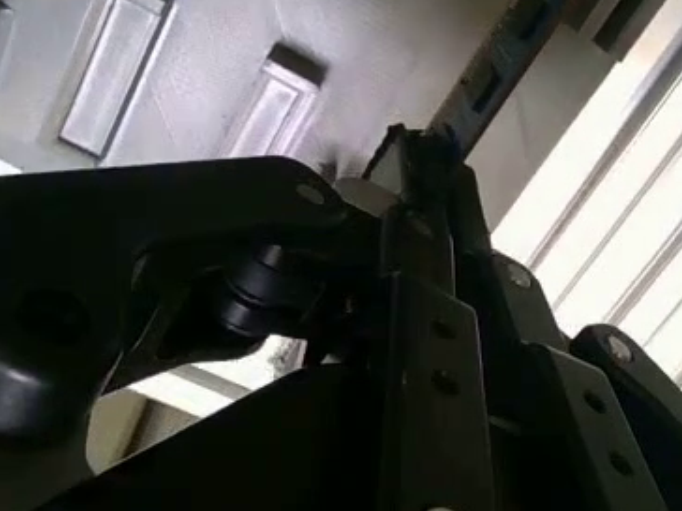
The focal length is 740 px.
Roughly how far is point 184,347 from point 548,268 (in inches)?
6.99

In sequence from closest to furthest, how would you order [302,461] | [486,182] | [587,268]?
[302,461] < [486,182] < [587,268]

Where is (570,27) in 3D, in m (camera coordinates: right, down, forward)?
(0.061, -0.061, 0.190)

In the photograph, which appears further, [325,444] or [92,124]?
[92,124]

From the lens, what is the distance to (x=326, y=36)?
8.28 inches

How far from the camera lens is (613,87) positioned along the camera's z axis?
22.0 cm

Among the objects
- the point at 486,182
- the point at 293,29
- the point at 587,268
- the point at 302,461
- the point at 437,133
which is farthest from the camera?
the point at 587,268

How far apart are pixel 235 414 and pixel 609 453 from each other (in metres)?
0.041

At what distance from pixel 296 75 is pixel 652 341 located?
6.41 inches

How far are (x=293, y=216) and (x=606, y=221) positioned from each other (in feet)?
0.552

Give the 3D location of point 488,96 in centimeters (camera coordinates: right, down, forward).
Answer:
(3.0, -3.2, 14.8)

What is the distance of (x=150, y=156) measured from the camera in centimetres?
23.1

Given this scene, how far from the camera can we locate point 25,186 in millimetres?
86

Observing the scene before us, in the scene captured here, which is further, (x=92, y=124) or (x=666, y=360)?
(x=666, y=360)

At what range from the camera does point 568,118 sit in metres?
0.220

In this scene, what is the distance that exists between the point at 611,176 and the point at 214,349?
0.173 m

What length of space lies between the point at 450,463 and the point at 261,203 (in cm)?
4.7

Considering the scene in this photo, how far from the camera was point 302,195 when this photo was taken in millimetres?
111

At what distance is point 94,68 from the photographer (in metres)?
0.211

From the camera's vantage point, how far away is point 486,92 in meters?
0.148

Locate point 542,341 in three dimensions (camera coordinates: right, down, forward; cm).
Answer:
(3.0, 1.3, 10.8)

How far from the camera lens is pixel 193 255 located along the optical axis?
0.313ft

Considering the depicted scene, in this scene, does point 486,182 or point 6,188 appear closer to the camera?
point 6,188
